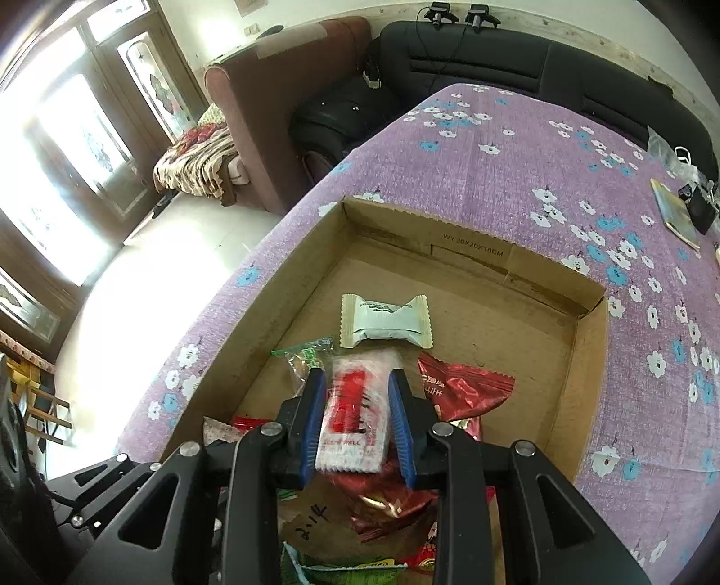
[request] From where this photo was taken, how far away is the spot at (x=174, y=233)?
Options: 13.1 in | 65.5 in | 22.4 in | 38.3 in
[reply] 65.5 in
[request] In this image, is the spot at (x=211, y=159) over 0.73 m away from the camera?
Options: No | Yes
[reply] Yes
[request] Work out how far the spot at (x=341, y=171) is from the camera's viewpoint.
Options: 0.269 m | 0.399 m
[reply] 0.269 m
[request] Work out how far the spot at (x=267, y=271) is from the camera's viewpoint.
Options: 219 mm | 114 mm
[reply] 219 mm
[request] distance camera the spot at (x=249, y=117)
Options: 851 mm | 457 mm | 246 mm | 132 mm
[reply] 851 mm
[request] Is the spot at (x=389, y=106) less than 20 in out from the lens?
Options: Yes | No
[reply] No
